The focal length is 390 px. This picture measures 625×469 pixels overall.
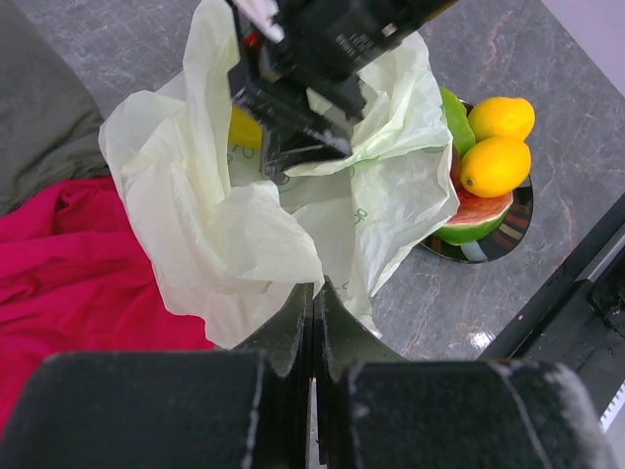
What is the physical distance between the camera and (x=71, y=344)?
1.005ft

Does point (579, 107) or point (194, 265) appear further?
point (579, 107)

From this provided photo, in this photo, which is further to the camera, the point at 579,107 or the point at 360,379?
the point at 579,107

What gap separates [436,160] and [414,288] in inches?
6.86

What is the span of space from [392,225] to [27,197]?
0.302 metres

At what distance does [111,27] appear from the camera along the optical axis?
42.8 centimetres

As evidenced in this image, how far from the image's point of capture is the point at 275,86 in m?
0.205

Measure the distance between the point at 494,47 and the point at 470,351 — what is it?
18.34 inches

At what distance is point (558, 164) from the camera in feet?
1.814

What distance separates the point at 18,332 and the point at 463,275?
43.6 cm

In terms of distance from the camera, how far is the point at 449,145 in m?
0.306

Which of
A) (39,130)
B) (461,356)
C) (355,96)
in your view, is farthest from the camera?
(461,356)

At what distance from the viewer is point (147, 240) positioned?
0.690 feet

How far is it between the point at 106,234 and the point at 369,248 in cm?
21.7

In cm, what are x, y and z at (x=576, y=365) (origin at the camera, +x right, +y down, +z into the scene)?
(31.7, 15.8, 45.4)

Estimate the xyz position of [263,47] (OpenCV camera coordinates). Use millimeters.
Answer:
(-25, -96, 199)

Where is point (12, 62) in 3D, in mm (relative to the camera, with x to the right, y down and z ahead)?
(-280, -160, 362)

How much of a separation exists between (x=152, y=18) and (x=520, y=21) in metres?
0.571

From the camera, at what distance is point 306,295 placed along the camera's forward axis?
0.123m

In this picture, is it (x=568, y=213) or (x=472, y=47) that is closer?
(x=568, y=213)

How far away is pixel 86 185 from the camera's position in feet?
1.157

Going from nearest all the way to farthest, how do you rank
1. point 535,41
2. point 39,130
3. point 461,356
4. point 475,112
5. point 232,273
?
point 232,273
point 39,130
point 461,356
point 475,112
point 535,41

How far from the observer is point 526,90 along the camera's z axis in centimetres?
58.4
